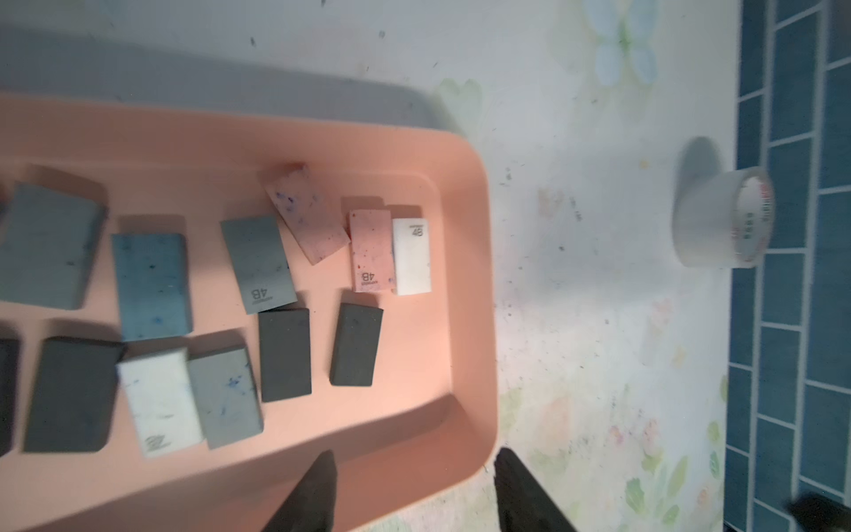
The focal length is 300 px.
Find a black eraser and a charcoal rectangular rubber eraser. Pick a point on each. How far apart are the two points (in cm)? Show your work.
Black eraser: pixel (285, 326), depth: about 15.5 cm
Charcoal rectangular rubber eraser: pixel (359, 322), depth: about 17.3 cm
Difference in the image plane: about 3.5 cm
Depth difference = 17.3 - 15.5 = 1.8 cm
Total distance = sqrt(difference in the image plane^2 + depth difference^2) = sqrt(3.5^2 + 1.8^2) = 3.9 cm
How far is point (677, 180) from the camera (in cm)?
31.6
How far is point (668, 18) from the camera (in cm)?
28.7
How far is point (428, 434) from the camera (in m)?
0.21
